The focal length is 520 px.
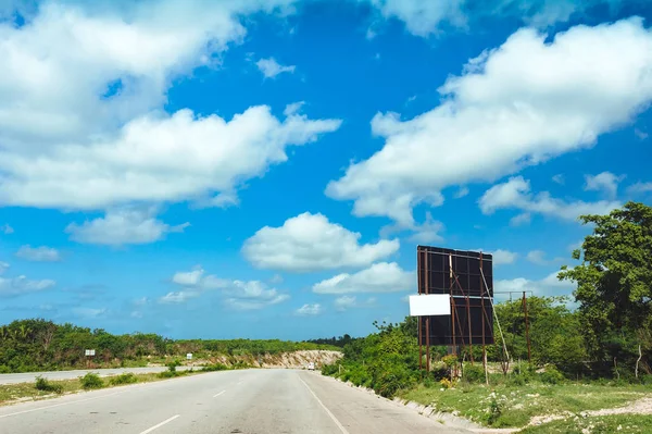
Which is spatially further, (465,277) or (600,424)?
(465,277)

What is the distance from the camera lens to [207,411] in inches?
679

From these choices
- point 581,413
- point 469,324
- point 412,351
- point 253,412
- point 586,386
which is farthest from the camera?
point 412,351

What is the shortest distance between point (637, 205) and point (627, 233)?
204 cm

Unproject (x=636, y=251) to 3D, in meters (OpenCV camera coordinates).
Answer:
(19.33, 2.17, 32.31)

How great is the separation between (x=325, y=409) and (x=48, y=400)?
1173 centimetres

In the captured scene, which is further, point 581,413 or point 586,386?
point 586,386

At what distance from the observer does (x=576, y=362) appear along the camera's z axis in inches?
1575

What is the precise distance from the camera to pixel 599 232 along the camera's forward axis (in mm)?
35156

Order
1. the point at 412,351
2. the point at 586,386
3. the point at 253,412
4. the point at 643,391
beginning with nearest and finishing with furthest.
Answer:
the point at 253,412 < the point at 643,391 < the point at 586,386 < the point at 412,351

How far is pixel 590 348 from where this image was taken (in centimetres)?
3894

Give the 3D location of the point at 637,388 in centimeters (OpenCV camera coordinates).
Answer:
(1344, 741, 2239)

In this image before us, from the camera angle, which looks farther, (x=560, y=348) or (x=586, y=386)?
(x=560, y=348)

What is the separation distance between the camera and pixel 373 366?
1475 inches

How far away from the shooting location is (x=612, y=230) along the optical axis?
3459 cm

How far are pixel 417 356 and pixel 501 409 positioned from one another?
1967cm

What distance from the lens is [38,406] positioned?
1870 centimetres

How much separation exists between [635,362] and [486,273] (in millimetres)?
12933

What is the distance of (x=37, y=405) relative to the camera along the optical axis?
63.1 ft

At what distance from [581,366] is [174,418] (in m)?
34.2

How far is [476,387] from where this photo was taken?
2323 cm

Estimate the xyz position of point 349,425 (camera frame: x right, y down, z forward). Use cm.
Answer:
(67, 599, 1489)

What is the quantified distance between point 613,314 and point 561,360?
887 centimetres
